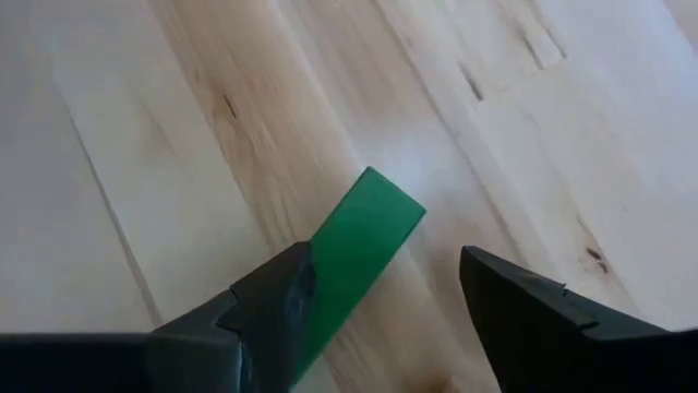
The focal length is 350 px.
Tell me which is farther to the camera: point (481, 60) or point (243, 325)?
point (481, 60)

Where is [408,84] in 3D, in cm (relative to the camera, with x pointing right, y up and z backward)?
(1.9, 4.2, -13.2)

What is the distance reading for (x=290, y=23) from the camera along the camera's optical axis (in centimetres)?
13.4

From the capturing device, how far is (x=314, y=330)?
109mm

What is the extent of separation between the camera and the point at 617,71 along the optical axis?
132 millimetres

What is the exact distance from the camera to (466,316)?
0.123 metres

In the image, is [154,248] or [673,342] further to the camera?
[154,248]

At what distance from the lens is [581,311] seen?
6.5 cm

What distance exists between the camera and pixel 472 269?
0.314 ft

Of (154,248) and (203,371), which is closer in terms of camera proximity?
(203,371)

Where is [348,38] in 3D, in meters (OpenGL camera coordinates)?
(-0.003, 0.060, -0.134)

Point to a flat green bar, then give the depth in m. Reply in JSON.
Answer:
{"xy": [354, 246], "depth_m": 0.112}

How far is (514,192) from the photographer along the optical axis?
0.418 feet

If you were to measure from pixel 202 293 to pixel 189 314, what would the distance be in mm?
66

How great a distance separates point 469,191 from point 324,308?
65mm

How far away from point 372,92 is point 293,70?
0.030 metres

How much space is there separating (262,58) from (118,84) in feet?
0.180

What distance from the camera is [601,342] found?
0.178 feet
